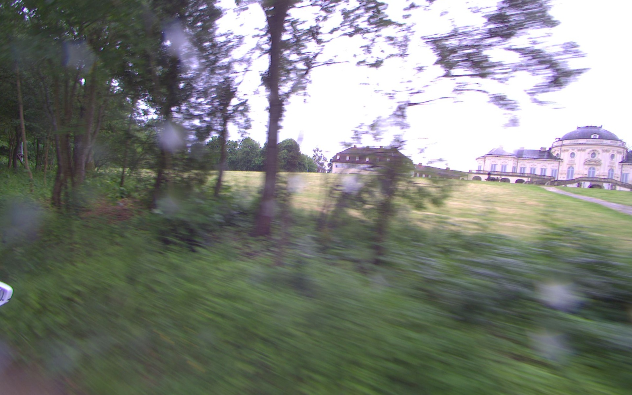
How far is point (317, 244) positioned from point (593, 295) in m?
3.70

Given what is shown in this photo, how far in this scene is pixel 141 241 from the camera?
5031mm

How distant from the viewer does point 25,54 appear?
4182 millimetres

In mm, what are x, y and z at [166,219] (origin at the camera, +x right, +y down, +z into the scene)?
(-2027, 167, 4366)

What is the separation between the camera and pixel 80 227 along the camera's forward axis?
19.3ft

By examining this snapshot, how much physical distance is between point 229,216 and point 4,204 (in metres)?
6.32

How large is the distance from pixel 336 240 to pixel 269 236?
1181 mm

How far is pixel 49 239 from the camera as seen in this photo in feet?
19.1

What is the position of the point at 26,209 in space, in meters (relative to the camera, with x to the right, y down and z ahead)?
(-6.75, 0.07, 7.52)

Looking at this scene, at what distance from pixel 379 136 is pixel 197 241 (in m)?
4.93

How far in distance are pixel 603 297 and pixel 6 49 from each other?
7.80 meters

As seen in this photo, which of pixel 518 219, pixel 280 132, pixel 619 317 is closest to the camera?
pixel 619 317

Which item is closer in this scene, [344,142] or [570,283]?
[570,283]

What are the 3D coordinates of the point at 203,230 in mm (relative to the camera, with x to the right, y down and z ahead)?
(-1678, 339, 4777)

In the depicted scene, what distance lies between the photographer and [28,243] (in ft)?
19.3

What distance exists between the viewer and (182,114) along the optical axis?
7.67 metres

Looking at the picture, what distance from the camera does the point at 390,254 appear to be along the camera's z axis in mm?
4347

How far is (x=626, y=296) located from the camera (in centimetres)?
364

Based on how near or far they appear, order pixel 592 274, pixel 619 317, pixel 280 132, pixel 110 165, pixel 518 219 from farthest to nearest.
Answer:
pixel 110 165 > pixel 518 219 > pixel 280 132 > pixel 592 274 > pixel 619 317

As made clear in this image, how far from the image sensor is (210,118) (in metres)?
8.48

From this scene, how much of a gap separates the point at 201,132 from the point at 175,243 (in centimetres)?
404
